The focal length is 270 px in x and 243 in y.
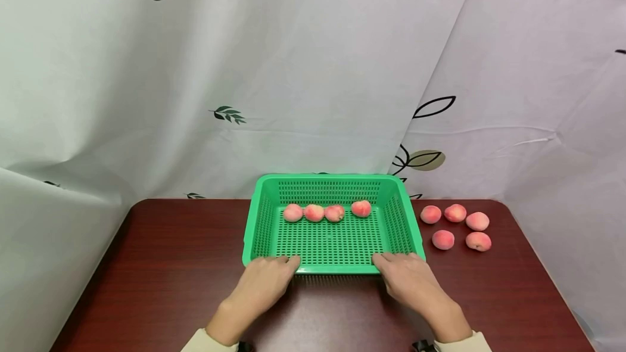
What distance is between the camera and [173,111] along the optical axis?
20.00 inches

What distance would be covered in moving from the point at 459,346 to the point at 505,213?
0.468 metres

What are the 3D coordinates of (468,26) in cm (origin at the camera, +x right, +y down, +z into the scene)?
(23.0, -24.5, 41.9)

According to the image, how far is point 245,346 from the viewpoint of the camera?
0.435m

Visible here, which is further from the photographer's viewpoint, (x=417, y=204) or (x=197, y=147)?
(x=417, y=204)

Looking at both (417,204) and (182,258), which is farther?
(417,204)

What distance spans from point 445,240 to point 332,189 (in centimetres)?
29.1

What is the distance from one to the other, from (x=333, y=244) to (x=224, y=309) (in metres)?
0.302

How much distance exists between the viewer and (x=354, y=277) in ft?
1.897

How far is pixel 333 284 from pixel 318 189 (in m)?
0.247

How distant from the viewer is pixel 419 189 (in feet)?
2.329

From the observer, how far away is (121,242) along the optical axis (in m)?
0.630

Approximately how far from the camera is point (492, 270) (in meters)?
0.589

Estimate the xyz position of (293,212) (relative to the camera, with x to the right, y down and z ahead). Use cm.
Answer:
(-4.8, 9.8, 66.2)

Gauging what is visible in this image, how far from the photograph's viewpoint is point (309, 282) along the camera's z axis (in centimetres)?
57.7

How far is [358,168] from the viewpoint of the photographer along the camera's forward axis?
2.151ft

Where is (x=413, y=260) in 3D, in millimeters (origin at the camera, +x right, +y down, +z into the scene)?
(178, 167, 476)

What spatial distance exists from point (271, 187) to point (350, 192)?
0.197 metres

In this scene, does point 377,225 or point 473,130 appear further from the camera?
point 377,225

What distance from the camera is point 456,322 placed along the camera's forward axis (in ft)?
1.287

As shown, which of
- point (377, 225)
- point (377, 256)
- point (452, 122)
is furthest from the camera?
point (377, 225)

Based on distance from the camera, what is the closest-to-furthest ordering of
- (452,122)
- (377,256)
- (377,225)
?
(377,256) < (452,122) < (377,225)

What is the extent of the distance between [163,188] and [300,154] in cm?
36.5
